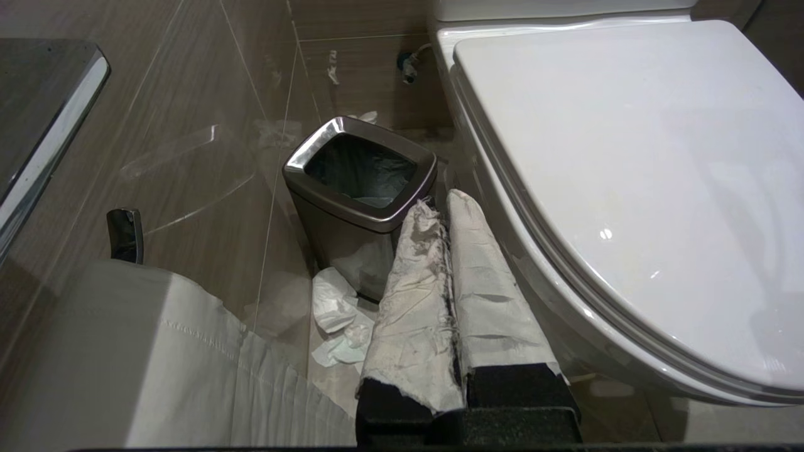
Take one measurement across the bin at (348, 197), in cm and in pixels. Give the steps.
True size ≈ 27.7 cm
Edge pixels: (318, 263), (380, 127)
Size in pixels = √((380 − 318)² + (263 − 127)²) = 149 px
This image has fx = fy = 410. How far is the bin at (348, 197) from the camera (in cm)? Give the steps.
Depth = focal length × true size / size in pixels = 410 × 27.7 / 149 = 76.2 cm
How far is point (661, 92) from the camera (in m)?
0.475
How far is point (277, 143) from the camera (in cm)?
65.0
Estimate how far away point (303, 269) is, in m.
0.750
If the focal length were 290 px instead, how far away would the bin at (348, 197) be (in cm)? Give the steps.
Depth = focal length × true size / size in pixels = 290 × 27.7 / 149 = 53.9 cm
